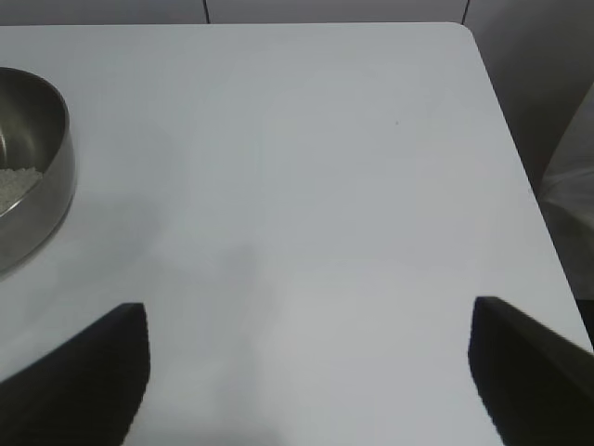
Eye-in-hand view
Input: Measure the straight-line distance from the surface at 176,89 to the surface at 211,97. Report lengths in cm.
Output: about 4.1 centimeters
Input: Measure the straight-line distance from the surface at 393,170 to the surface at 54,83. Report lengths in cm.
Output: about 38.3 centimeters
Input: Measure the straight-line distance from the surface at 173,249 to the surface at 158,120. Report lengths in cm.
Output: about 17.2 centimeters
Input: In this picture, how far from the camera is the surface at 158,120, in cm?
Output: about 49.3 centimeters
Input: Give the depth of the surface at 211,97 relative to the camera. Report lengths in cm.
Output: about 52.4 centimeters
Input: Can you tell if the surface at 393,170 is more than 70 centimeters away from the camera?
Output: no
